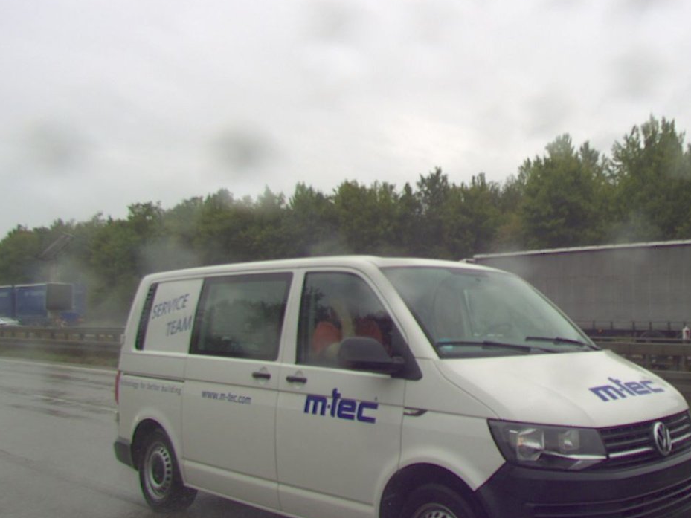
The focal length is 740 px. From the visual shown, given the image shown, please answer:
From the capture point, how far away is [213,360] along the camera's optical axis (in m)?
5.56

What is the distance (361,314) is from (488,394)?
0.97 m

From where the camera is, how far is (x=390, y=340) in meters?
4.78

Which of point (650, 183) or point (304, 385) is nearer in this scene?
point (304, 385)

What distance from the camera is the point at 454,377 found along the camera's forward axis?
15.6 feet

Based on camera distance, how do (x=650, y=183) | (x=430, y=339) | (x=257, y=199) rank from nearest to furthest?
(x=430, y=339) → (x=650, y=183) → (x=257, y=199)

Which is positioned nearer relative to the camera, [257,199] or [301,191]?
[257,199]

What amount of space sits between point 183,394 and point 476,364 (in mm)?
2133

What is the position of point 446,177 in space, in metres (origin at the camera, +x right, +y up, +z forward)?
(7.34, 5.67, 53.20)

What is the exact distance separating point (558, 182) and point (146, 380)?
39740 millimetres

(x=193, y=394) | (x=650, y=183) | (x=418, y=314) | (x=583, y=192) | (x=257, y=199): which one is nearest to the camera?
(x=193, y=394)

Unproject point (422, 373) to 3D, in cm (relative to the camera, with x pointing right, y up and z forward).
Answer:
(50, -71, 468)

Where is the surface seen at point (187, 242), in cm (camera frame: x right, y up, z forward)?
(-1518, 141, 7667)

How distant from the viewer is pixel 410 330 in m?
4.85

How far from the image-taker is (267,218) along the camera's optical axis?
64906 mm

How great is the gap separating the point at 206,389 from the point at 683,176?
36260 mm

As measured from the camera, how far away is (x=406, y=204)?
53.8 meters

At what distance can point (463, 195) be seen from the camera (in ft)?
165

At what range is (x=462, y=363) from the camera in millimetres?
5036

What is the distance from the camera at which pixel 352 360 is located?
4719 mm

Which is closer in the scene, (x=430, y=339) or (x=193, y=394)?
(x=430, y=339)

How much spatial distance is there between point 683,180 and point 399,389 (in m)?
36.4

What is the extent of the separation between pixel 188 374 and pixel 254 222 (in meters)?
61.4
